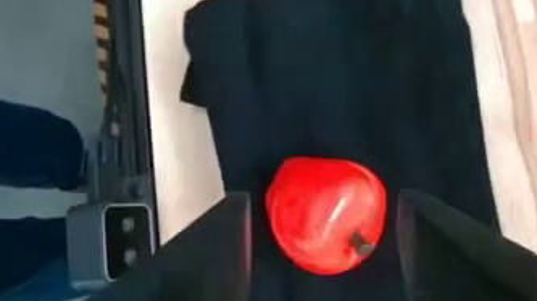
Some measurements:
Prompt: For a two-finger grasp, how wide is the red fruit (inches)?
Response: 2.3

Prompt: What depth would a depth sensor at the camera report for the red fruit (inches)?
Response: 9.6

